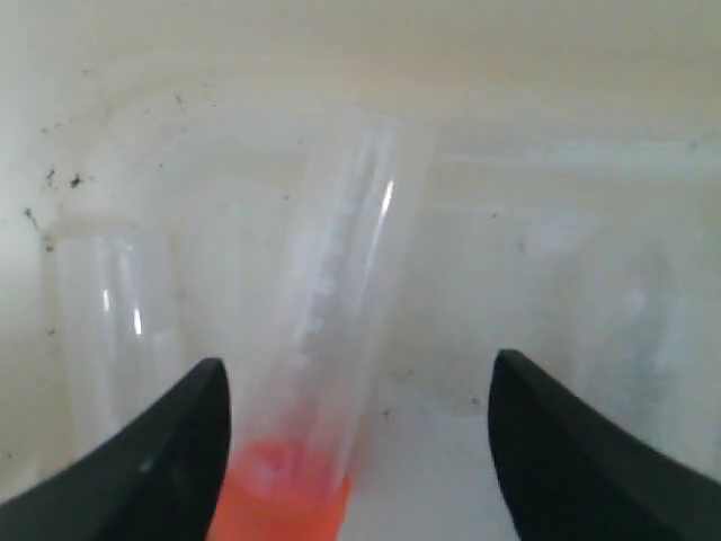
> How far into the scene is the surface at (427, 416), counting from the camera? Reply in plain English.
Its depth is about 145 mm.
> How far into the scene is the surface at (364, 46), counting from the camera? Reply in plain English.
Its depth is about 139 mm.
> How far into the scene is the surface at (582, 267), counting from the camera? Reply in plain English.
Its depth is about 133 mm.
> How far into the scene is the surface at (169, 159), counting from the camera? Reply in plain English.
Its depth is about 153 mm.
